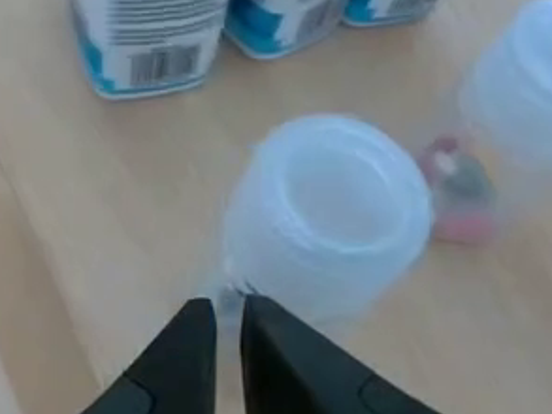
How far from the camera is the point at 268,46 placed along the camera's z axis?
18.5 centimetres

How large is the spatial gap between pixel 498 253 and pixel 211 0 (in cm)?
10.3

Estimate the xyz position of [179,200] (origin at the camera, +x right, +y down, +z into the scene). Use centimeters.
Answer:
(-2.6, -0.2, 16.3)

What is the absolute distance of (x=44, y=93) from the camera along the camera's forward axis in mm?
168

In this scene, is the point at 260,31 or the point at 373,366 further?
the point at 260,31

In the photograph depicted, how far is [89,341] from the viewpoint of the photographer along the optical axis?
141 millimetres

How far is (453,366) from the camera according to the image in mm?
162

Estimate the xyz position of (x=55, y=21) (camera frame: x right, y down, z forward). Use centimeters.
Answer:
(-6.7, -5.7, 18.0)

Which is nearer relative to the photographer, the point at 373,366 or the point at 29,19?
the point at 373,366

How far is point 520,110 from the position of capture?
137 millimetres

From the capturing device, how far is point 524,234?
0.609 feet

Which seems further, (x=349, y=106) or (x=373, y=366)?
(x=349, y=106)

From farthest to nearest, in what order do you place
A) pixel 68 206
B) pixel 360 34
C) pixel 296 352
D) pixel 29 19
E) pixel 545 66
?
1. pixel 360 34
2. pixel 29 19
3. pixel 68 206
4. pixel 545 66
5. pixel 296 352

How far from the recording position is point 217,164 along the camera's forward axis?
6.73 inches

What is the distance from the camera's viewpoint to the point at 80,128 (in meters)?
0.165

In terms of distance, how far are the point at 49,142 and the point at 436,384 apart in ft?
0.388

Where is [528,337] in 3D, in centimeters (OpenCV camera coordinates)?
(6.4, 3.4, 17.1)

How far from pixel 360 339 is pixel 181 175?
0.063 meters

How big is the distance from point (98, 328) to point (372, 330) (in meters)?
0.069

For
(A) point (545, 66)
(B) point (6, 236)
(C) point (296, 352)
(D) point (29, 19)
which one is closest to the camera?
(C) point (296, 352)

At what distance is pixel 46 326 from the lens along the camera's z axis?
0.918ft

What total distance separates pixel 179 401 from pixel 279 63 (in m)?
0.143
